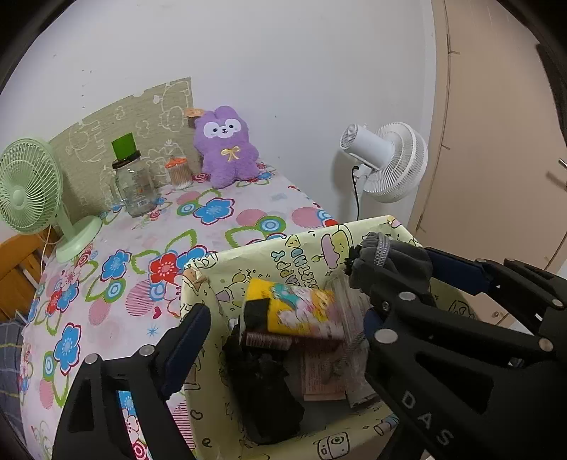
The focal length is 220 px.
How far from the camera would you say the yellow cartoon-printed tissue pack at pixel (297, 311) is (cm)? 15.1 cm
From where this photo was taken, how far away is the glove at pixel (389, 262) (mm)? 119 mm
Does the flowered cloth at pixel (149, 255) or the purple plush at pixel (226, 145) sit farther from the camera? The purple plush
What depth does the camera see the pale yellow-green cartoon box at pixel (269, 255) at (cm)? 17.4 cm
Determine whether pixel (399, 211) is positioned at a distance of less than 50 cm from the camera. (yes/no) No
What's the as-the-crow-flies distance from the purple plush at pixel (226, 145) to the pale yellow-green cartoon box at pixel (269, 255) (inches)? 14.9 in
